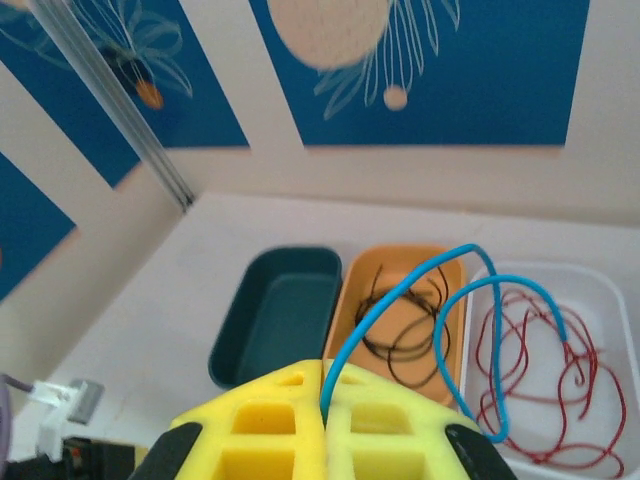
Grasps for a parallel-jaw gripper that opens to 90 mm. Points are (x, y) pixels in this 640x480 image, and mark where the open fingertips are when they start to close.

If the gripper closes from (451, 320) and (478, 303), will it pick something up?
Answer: Yes

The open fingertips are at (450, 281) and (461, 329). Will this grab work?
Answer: Yes

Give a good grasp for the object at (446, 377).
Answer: [[452, 321], [478, 317]]

